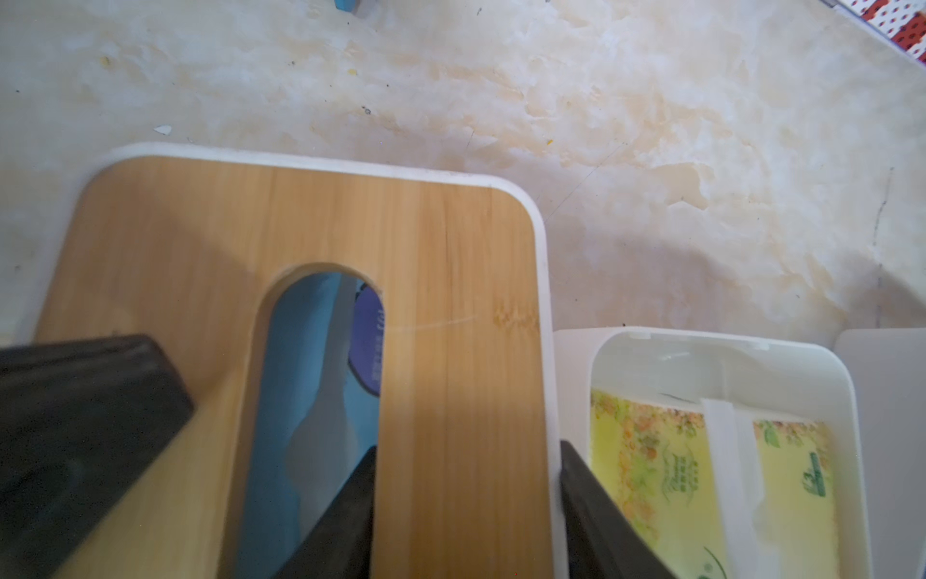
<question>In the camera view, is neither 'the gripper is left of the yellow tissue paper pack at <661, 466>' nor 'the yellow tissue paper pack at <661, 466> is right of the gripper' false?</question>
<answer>yes</answer>
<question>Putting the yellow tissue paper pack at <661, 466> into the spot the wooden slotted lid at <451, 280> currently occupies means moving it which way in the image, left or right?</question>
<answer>left</answer>
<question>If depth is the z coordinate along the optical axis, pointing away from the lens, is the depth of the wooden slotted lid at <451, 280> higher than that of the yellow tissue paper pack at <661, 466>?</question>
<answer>no</answer>
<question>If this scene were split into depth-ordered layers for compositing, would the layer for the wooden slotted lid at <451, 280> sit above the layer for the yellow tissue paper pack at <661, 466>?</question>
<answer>yes</answer>
